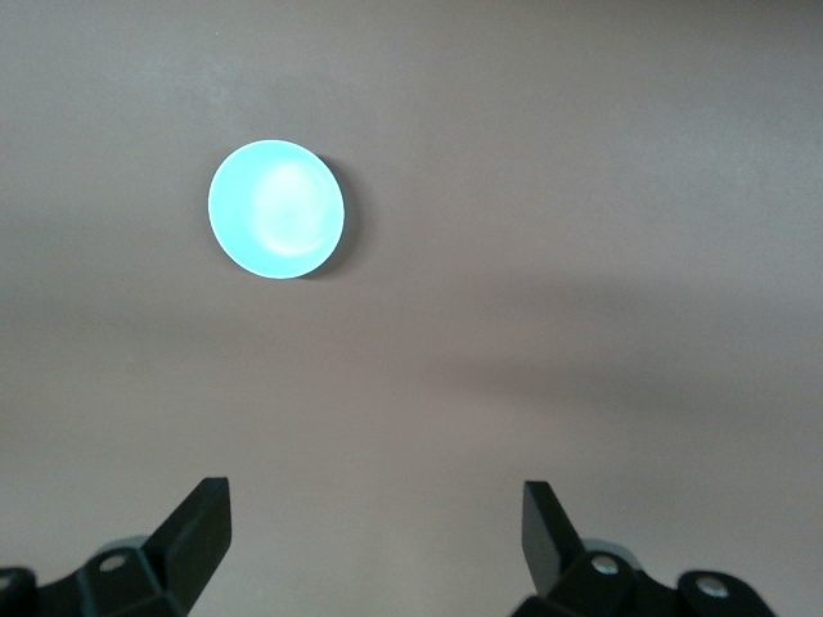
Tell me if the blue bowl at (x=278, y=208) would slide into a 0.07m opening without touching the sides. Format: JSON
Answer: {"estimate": false}
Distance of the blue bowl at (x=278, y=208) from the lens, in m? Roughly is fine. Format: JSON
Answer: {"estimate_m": 0.47}
